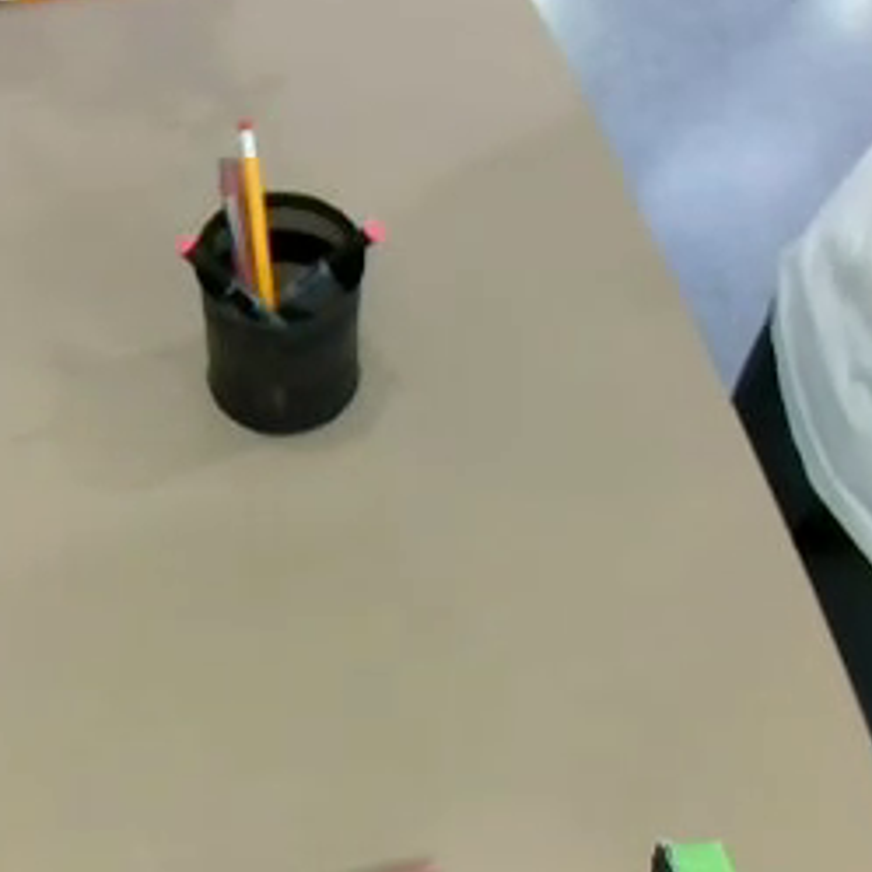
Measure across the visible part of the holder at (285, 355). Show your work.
Physical size ≈ 11.9 cm
Opposite edges: (264, 427), (282, 193)
Size in the image = √((282 - 264)² + (427 - 193)²) = 235 px
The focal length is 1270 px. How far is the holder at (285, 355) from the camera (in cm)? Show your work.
Distance = focal length × physical size / size in the image = 1270 × 11.9 / 235 = 64.3 cm
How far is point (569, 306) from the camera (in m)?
0.701
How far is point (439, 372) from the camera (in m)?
0.681
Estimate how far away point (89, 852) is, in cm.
56.5
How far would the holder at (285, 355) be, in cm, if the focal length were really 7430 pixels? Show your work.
Distance = focal length × physical size / size in the image = 7430 × 11.9 / 235 = 376.2 cm
